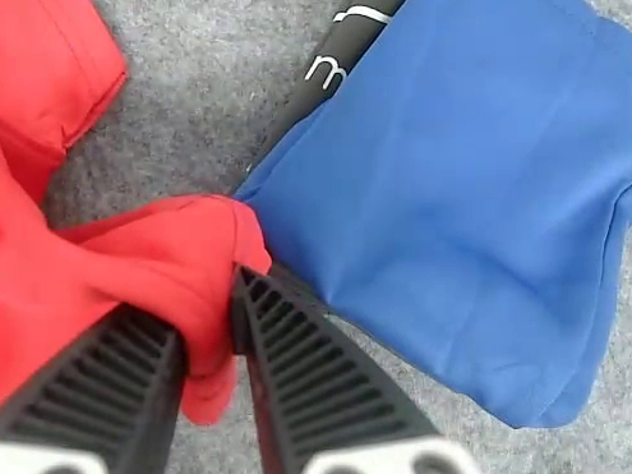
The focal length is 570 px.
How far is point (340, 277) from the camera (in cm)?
21.1
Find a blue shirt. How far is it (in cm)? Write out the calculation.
Position in the image: (481, 166)
Opposite edges: (361, 61), (617, 278)
Apparent size = sqrt((617 - 361)**2 + (278 - 61)**2) = 336 px
True size ~ 13.3 cm
Depth = focal length * true size / apparent size = 570 * 13.3 / 336 = 22.6 cm
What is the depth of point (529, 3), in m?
0.240
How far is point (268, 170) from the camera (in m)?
0.206
